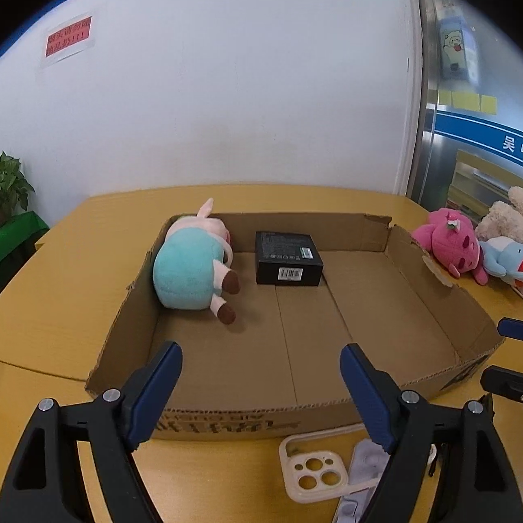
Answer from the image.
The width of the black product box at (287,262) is 10.3 centimetres.
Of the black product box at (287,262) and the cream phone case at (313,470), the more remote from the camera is the black product box.
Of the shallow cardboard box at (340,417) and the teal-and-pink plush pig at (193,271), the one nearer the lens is the shallow cardboard box.
